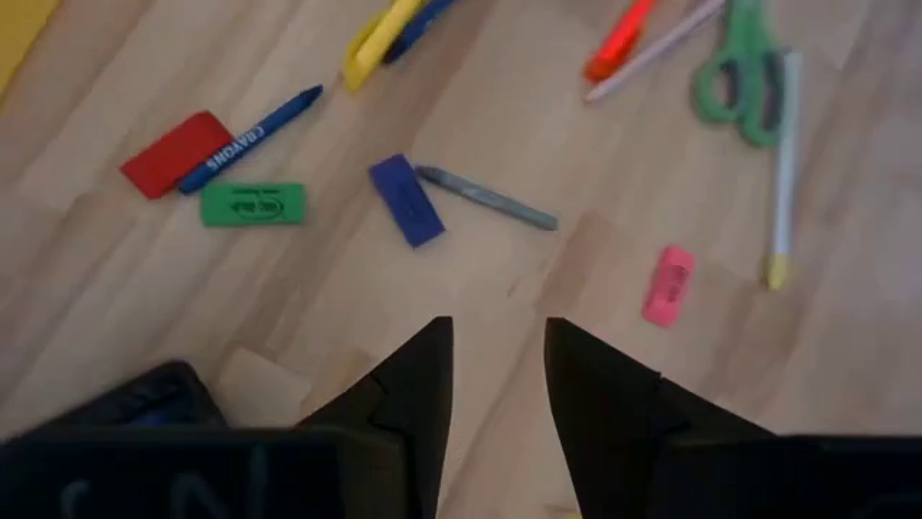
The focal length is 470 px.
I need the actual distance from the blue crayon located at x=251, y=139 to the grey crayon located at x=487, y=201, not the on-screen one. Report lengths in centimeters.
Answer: Just about 12.8 centimeters.
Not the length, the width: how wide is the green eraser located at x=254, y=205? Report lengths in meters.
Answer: Just about 0.021 meters.
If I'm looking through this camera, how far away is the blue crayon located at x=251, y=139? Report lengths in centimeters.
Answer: Approximately 23.2 centimeters.
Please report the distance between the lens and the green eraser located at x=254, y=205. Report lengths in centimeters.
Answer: Somewhere near 23.1 centimeters.
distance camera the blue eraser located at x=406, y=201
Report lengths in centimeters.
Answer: Estimated at 25.2 centimeters.
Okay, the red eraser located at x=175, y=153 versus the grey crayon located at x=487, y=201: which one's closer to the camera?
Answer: The red eraser, it seems.
